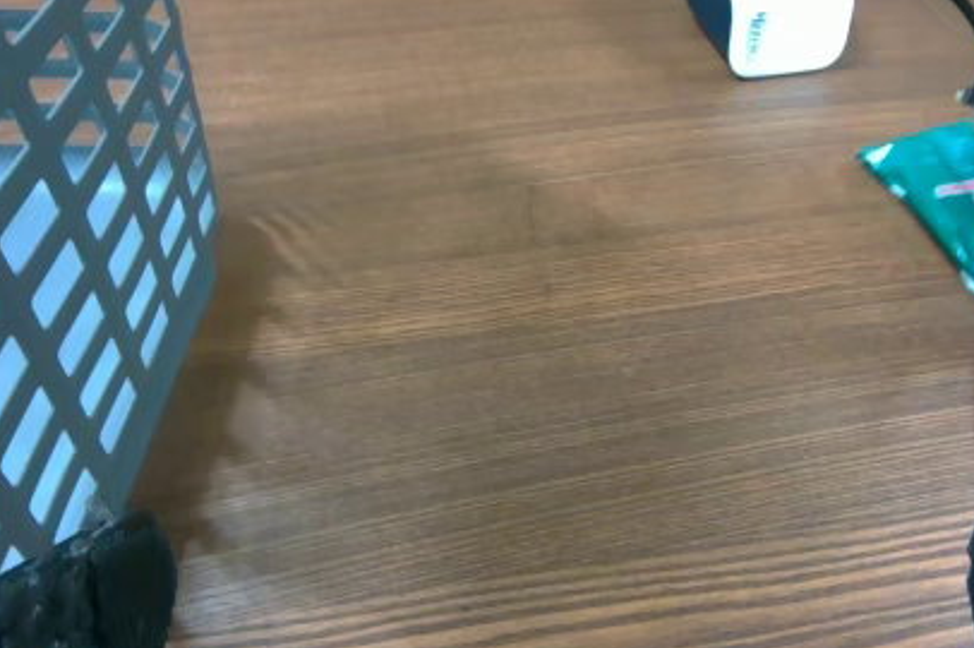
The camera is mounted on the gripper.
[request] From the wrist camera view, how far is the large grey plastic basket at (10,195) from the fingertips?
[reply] 18.0 centimeters
